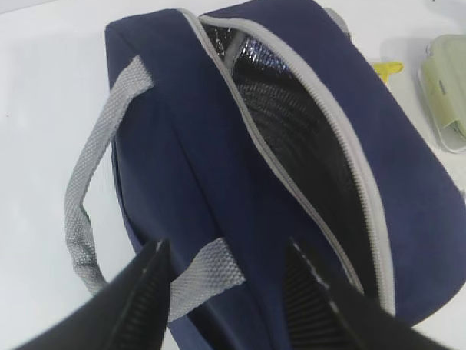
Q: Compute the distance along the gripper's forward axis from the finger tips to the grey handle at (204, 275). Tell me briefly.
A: Roughly 3.0 centimetres ahead of the tips.
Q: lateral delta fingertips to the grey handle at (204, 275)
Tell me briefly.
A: Best guess: 1.0 centimetres left.
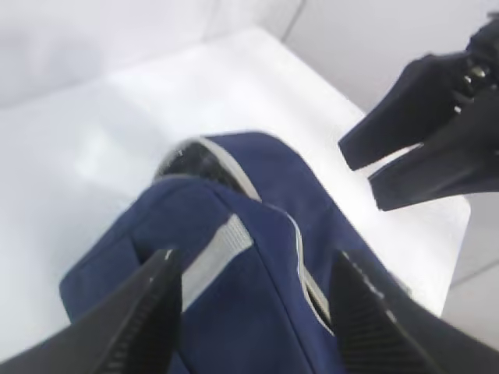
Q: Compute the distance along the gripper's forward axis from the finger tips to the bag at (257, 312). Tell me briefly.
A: Roughly 6.6 centimetres ahead of the tips.
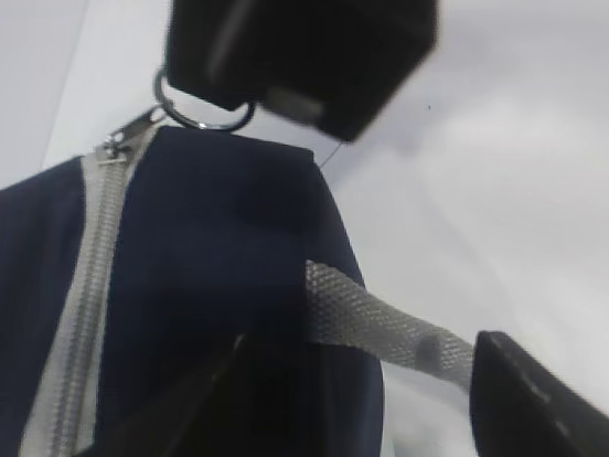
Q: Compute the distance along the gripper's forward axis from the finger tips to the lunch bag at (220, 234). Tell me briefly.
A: Roughly 2.5 centimetres ahead of the tips.
